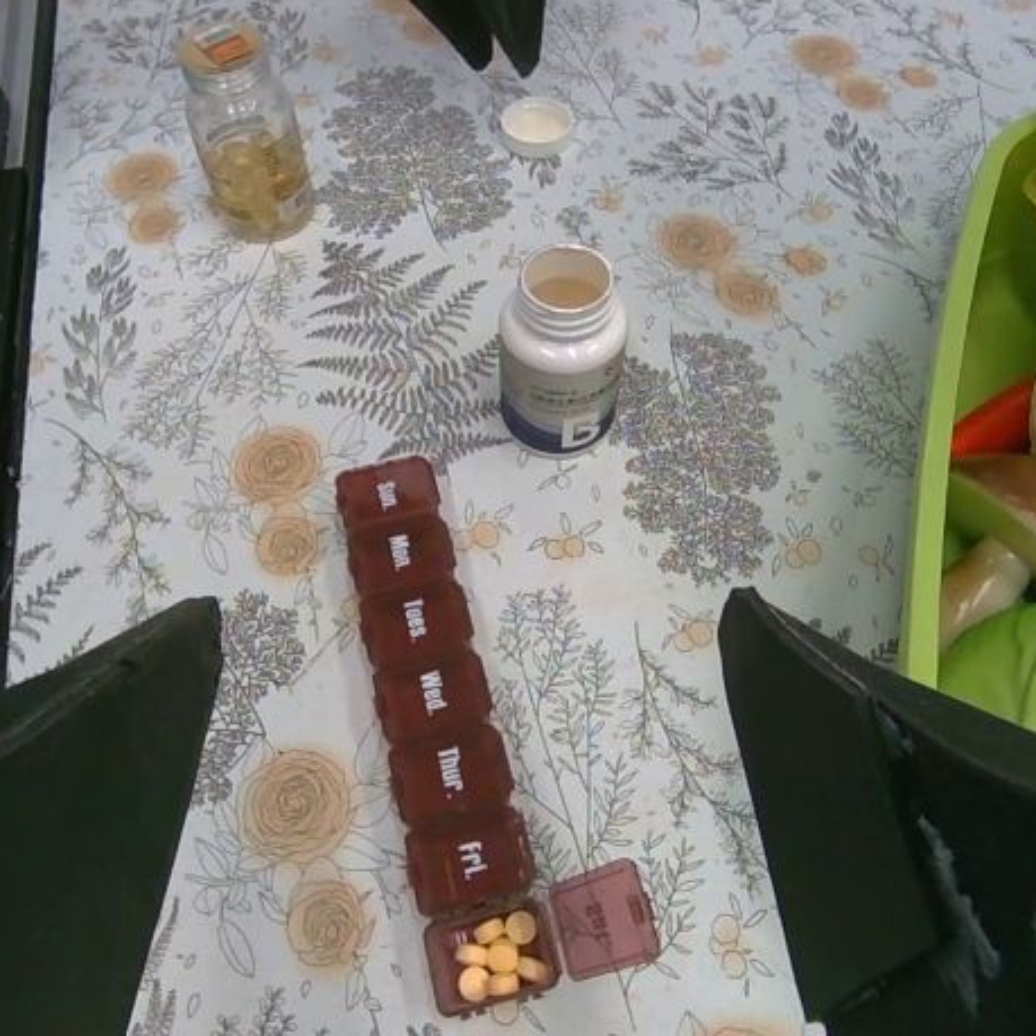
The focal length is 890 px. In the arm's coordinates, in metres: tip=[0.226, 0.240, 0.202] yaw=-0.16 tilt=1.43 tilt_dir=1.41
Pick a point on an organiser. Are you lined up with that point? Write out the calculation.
Organiser: at (450, 777)
Spot straight below the gripper: (486, 831)
Error right in the picture ≈ -0.012 m
Error up in the picture ≈ 0.017 m
Picture right, in the arm's axes = (cos(yaw), sin(yaw)) = (cos(-0.16), sin(-0.16)) = (0.987, -0.159)
Picture up, in the arm's axes = (-sin(yaw), cos(yaw)) = (0.159, 0.987)
Move = error right · picture right + error up · picture up = -0.012 · (0.987, -0.159) + 0.017 · (0.159, 0.987) = (-0.009, 0.019) m
Goal = tip + move = (0.226, 0.240) + (-0.009, 0.019) = (0.217, 0.259) m
Length of the move = √((-0.009)² + 0.019²) = 0.021 m
Lined up (within 0.02 m)? 0.021 ≥ 0.02, so no
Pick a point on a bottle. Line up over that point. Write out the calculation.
Bottle: at (240, 104)
Spot straight below the gripper: (486, 831)
Error right in the picture ≈ -0.110 m
Error up in the picture ≈ 0.299 m
Picture right, in the arm's axes = (cos(yaw), sin(yaw)) = (cos(-0.16), sin(-0.16)) = (0.987, -0.159)
Picture up, in the arm's axes = (-sin(yaw), cos(yaw)) = (0.159, 0.987)
Move = error right · picture right + error up · picture up = -0.110 · (0.987, -0.159) + 0.299 · (0.159, 0.987) = (-0.061, 0.313) m
Goal = tip + move = (0.226, 0.240) + (-0.061, 0.313) = (0.165, 0.553) m
Length of the move = √((-0.061)² + 0.313²) = 0.319 m
Lined up before the move (within 0.02 m)? 0.319 ≥ 0.02, so no
